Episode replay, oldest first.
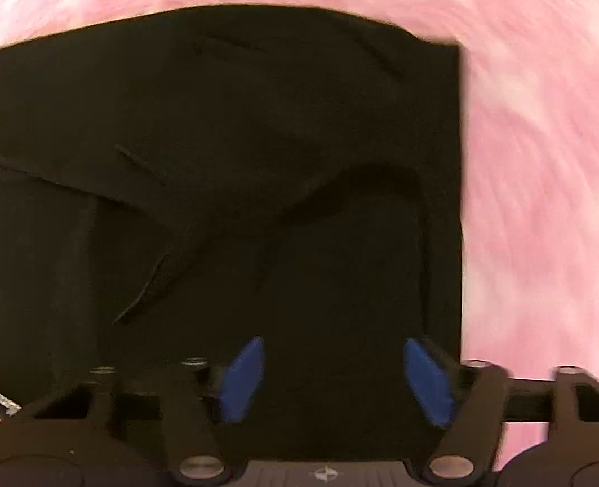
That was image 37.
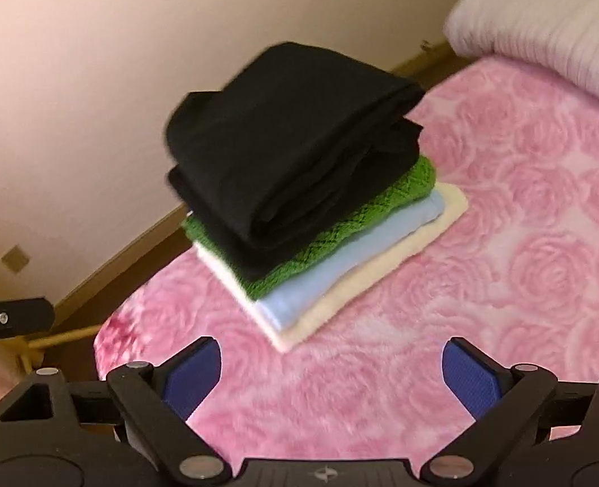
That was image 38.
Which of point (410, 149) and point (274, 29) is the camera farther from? Comparing point (274, 29) and point (410, 149), the more distant object is point (274, 29).
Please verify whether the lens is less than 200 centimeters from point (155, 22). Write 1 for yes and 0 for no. 1
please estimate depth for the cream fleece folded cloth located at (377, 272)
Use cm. The distance from the camera to the cream fleece folded cloth located at (377, 272) is 51 centimeters.
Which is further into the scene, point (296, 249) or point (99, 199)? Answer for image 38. From the camera's viewpoint, the farther of point (296, 249) and point (99, 199) is point (99, 199).
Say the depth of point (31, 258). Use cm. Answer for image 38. Point (31, 258) sits 129 centimeters from the camera.
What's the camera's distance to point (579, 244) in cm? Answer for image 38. The range from the camera to point (579, 244) is 48 centimeters.
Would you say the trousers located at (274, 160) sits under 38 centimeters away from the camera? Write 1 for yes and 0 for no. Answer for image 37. 1
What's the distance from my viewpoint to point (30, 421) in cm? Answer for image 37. Looking through the camera, point (30, 421) is about 6 centimeters away.
